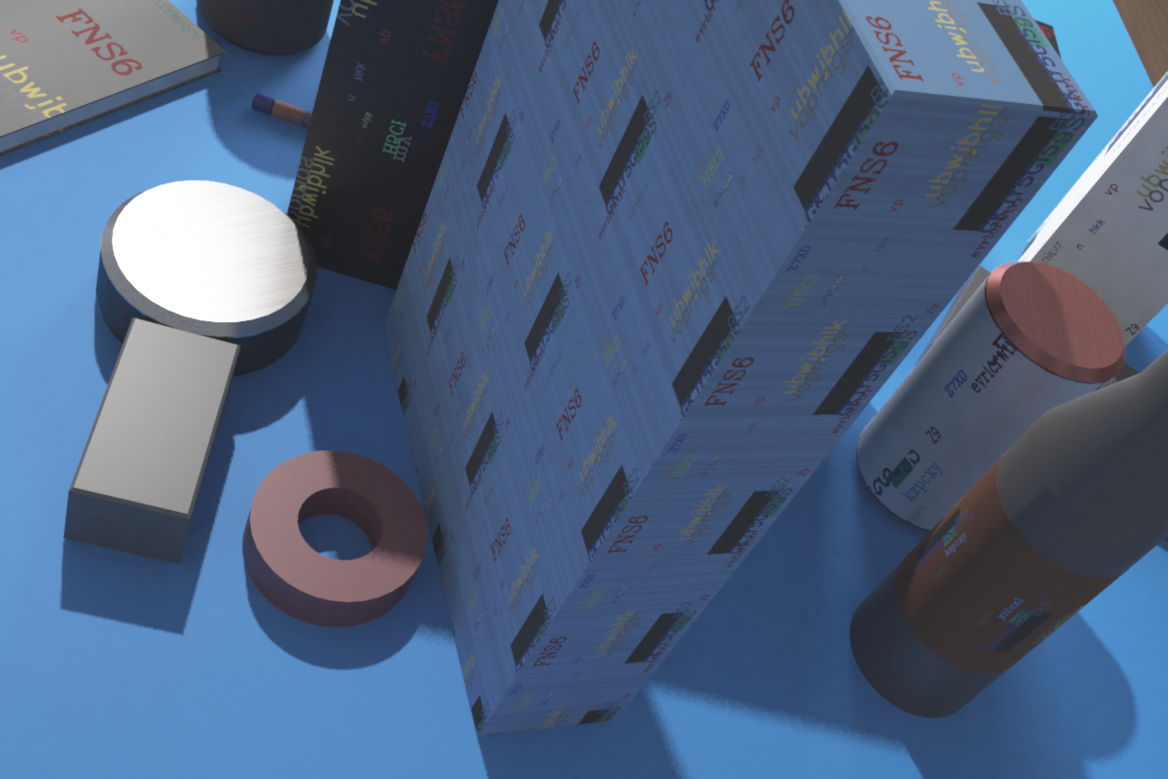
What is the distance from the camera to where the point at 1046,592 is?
1.649ft

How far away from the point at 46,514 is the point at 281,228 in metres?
0.15

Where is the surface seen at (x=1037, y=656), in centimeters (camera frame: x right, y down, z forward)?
(20.3, 11.9, 61.9)

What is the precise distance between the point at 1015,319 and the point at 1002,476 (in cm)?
8.5

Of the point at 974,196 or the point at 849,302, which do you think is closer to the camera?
the point at 974,196

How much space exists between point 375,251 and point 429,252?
6.6 centimetres

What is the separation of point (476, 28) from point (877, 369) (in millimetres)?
231

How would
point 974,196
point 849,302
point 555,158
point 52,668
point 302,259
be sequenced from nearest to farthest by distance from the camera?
point 974,196, point 849,302, point 555,158, point 52,668, point 302,259

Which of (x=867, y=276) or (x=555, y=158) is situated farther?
(x=555, y=158)

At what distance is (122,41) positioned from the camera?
64.8cm

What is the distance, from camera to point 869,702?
1.875 feet

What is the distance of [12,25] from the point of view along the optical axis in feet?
2.07

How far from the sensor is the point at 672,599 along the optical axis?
45.1 centimetres

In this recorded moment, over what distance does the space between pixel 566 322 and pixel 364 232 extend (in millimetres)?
198

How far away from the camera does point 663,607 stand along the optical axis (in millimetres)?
453

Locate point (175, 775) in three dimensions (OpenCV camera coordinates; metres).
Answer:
(-0.135, 0.128, 0.457)

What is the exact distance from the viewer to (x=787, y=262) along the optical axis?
0.32 meters

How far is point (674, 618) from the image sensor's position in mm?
463

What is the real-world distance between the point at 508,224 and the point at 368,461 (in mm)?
122

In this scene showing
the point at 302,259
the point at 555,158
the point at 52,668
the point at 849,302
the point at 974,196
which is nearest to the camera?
the point at 974,196

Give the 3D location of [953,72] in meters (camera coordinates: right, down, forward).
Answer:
(0.078, -0.067, 0.293)

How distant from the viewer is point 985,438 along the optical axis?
58.9cm
